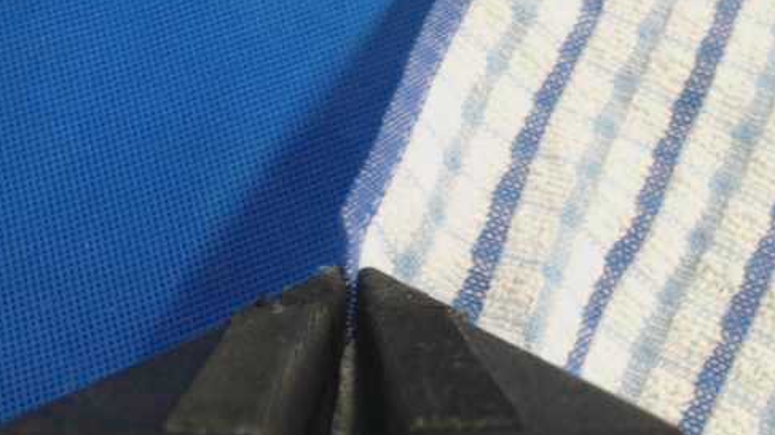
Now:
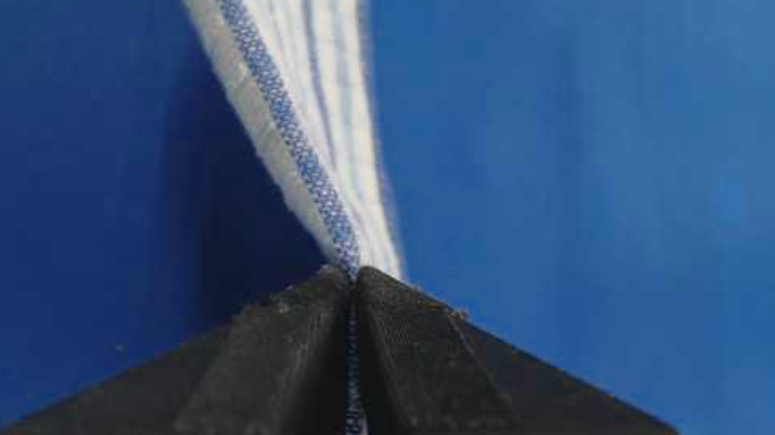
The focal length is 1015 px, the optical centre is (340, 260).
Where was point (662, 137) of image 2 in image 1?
out of view
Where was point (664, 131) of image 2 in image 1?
out of view
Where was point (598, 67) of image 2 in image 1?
out of view
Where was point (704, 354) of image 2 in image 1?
out of view
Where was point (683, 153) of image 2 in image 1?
out of view
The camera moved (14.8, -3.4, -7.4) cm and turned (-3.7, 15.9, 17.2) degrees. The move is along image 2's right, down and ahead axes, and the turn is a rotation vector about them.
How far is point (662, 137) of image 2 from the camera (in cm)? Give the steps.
Same point in image 1: out of view, so can't triangulate
Estimated depth ~ 34.1 cm
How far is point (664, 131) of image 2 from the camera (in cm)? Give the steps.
Same point in image 1: out of view, so can't triangulate
Estimated depth ~ 34.2 cm
